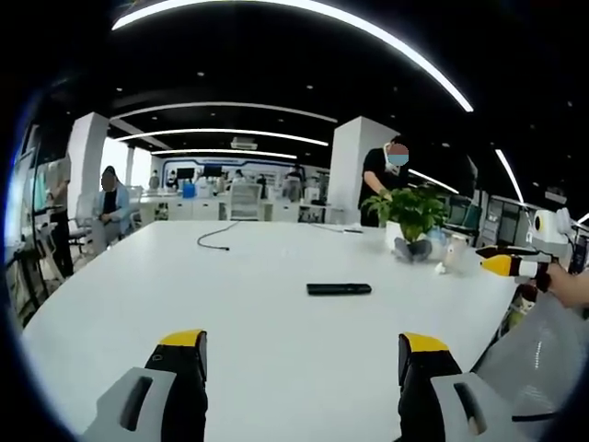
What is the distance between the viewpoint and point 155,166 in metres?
3.92

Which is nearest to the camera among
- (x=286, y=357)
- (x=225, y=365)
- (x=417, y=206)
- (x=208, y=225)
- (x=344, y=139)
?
(x=225, y=365)

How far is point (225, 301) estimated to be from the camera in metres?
0.34

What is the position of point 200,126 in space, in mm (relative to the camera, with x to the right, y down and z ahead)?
(-2495, -2623, 3545)

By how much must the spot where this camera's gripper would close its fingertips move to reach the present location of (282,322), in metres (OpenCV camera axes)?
(-0.036, 0.092, 0.180)

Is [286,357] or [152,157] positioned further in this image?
[152,157]

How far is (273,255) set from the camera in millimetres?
619

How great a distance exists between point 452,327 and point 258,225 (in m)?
0.99

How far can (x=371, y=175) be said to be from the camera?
150.6 centimetres

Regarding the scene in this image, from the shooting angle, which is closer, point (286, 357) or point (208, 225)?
point (286, 357)

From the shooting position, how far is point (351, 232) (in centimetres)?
112.2

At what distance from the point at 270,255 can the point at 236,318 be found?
33.0cm

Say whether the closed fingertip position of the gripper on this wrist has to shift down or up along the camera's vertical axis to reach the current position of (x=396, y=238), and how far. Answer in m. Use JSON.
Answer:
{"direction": "up", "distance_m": 0.046}

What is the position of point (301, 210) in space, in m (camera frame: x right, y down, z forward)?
(-0.071, -0.430, 3.038)

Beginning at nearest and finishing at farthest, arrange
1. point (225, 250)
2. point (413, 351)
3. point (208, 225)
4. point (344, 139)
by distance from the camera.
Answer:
point (413, 351) < point (225, 250) < point (208, 225) < point (344, 139)

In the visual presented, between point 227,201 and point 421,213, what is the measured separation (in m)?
2.49

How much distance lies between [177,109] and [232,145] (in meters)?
2.12

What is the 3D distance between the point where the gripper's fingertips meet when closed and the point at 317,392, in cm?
13.9

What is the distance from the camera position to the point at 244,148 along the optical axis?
4.61 m

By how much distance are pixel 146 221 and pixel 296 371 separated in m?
2.96

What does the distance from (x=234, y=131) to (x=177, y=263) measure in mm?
4518

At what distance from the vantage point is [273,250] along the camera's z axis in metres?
0.68

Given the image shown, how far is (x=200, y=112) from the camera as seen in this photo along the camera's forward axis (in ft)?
9.38

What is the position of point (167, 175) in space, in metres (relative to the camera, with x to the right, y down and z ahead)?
(-3.828, -1.722, 4.164)

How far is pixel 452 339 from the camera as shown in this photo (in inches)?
9.74

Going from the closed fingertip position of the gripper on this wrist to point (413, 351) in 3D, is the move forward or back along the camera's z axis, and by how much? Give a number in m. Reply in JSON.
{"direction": "back", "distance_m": 0.045}

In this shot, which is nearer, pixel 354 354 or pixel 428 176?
pixel 354 354
